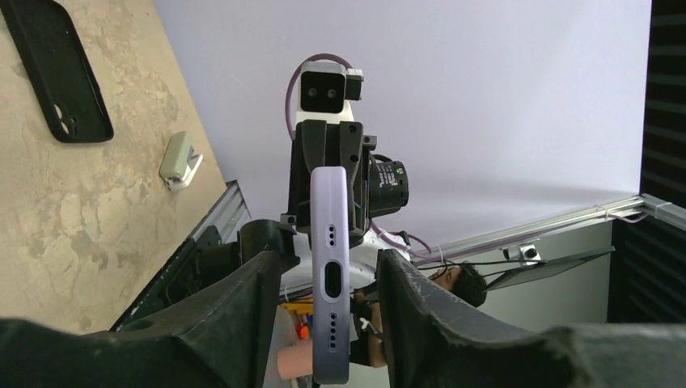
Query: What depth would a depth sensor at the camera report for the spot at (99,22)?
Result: Roughly 445 millimeters.
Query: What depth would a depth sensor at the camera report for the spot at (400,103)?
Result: Roughly 722 millimeters.
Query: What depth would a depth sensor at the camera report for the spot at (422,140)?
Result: Roughly 755 millimeters.
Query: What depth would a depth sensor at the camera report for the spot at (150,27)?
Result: Roughly 577 millimeters.
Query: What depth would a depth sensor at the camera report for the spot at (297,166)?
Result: Roughly 314 millimeters.
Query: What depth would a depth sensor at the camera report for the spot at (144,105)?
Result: Roughly 502 millimeters.
